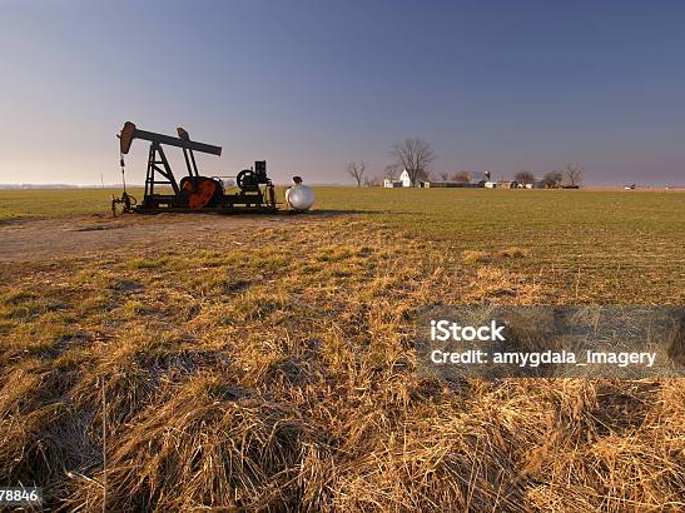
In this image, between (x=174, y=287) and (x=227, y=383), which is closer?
(x=227, y=383)

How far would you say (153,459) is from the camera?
2.58 m

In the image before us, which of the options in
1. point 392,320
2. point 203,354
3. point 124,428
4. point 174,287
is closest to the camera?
point 124,428

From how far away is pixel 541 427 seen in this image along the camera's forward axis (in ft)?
8.95

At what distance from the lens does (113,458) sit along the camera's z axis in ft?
8.71

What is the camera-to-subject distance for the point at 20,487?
2.52 meters

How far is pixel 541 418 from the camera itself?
9.08 ft

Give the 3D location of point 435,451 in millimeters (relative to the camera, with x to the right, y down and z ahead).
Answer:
(637, 1339, 2549)

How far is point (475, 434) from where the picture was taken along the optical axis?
267 cm

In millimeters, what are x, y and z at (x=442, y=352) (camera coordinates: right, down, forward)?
(1007, 964, 3728)

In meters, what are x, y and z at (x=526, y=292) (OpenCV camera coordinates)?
(2.82, 0.55, 5.67)

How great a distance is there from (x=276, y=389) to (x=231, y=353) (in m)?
0.77

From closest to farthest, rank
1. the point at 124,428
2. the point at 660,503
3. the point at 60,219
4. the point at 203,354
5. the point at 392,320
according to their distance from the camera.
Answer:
the point at 660,503, the point at 124,428, the point at 203,354, the point at 392,320, the point at 60,219

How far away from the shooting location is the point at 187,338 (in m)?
4.01

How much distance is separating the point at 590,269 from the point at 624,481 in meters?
5.89

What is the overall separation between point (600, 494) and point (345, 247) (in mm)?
7551

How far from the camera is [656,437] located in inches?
103

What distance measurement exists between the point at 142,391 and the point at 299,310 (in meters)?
2.07

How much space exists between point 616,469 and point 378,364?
6.07 ft

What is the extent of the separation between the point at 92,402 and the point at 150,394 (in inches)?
17.5

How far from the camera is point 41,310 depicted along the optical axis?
4.73 meters

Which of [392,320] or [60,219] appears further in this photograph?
[60,219]

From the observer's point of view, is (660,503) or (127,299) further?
(127,299)
